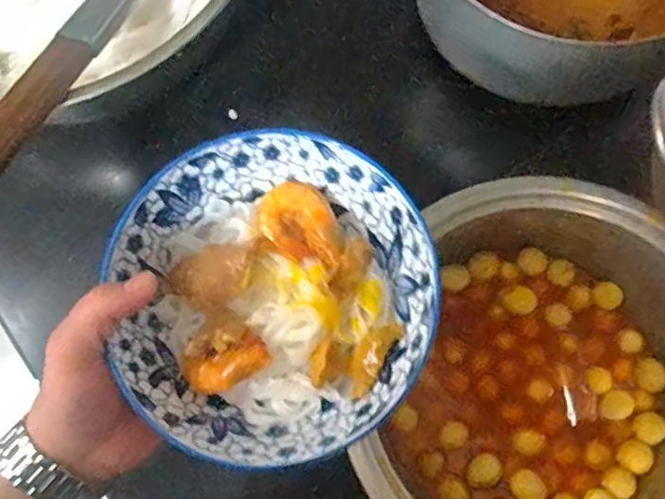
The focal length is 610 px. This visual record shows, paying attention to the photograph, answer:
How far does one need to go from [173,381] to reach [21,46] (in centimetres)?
39.0

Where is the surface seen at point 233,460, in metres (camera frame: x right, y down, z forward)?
(-0.049, 0.104, 0.304)

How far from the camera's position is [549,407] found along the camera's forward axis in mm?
486

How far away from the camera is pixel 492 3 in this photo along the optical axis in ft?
1.830

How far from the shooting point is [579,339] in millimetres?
497

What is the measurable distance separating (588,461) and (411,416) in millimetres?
139

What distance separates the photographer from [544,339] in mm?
500

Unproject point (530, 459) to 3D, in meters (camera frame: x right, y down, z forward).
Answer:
(0.155, 0.164, 0.482)

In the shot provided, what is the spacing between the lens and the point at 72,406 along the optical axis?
1.009 ft

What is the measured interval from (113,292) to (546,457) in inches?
14.08

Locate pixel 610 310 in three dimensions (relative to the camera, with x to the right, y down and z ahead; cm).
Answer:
(22.5, 5.0, 49.9)

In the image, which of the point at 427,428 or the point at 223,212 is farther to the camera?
the point at 427,428

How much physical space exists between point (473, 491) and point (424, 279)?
230mm

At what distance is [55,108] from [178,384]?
25.2 centimetres

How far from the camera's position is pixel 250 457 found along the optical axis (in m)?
0.305

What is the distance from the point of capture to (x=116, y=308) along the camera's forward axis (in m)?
0.307

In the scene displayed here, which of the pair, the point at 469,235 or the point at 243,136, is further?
the point at 469,235

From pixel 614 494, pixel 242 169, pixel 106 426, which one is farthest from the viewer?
pixel 614 494

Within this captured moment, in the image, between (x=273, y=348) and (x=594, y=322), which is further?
(x=594, y=322)

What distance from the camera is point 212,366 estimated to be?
33.9cm

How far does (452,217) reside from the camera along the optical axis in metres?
0.437

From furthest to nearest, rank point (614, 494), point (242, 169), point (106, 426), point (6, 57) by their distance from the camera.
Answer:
point (6, 57)
point (614, 494)
point (242, 169)
point (106, 426)

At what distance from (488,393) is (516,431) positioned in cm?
3.5
